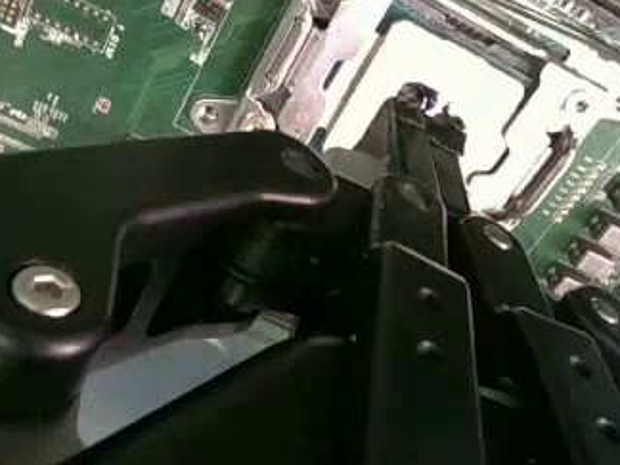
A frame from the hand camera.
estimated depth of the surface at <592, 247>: 21.3 centimeters.
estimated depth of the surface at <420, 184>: 12.6 centimeters.
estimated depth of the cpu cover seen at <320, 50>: 18.2 centimeters.
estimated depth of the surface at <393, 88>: 18.6 centimeters.
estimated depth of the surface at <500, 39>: 18.0 centimeters.
